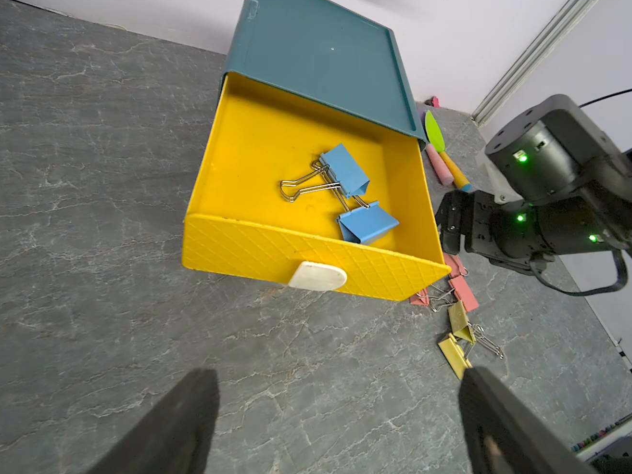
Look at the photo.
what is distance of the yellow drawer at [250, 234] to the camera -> 7.5 inches.
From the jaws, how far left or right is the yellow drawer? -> Left 1.9 inches.
